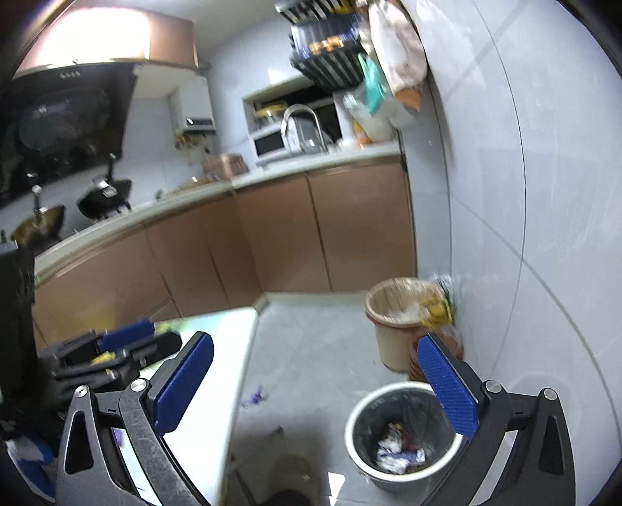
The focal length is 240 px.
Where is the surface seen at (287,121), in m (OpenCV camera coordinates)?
(-0.175, -0.875, 1.265)

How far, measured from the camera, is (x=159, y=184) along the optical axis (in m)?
1.305

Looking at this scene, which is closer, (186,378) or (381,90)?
(186,378)

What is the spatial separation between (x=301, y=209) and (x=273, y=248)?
0.282 m

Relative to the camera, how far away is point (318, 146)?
1431 millimetres

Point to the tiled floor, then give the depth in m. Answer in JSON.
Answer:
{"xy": [311, 362], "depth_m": 0.977}

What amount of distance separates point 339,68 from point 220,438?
1.464 m

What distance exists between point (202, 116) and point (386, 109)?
149.3 centimetres

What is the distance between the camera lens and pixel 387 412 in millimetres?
488

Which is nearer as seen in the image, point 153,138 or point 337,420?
point 337,420

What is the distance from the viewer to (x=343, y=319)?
3.993 feet

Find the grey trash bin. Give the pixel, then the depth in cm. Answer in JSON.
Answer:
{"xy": [402, 432], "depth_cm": 47.9}

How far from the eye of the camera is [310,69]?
2.974 feet

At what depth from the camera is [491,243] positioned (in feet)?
1.175

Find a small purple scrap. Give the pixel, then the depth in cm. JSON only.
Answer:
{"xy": [255, 394], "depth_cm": 84.3}

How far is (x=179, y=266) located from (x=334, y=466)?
947mm

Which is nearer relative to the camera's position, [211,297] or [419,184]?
[419,184]

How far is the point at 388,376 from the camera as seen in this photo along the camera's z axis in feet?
2.656

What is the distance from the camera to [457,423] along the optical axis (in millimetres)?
64

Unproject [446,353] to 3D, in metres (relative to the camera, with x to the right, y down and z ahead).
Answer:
(0.056, 0.038, 0.087)

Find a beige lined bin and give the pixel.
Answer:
[400, 311]
